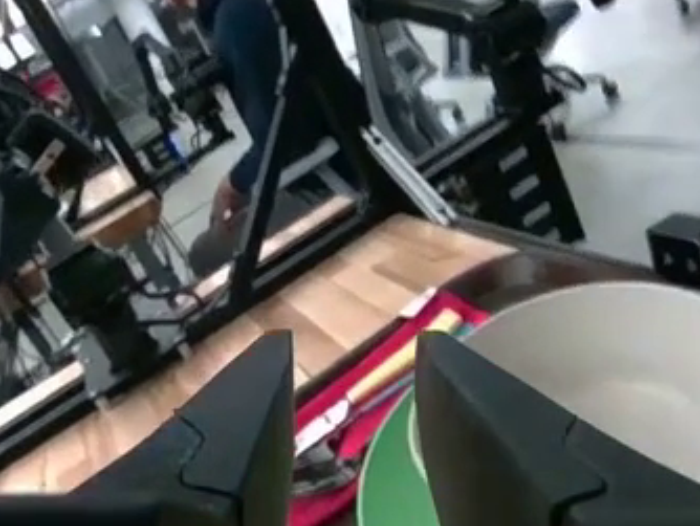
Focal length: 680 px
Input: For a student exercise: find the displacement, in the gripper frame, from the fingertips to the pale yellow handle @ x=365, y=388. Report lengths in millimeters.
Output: right 39 millimeters, then down 231 millimeters, then forward 369 millimeters
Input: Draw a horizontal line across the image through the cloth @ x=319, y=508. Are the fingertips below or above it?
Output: above
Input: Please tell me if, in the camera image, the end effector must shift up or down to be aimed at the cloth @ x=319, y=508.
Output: down
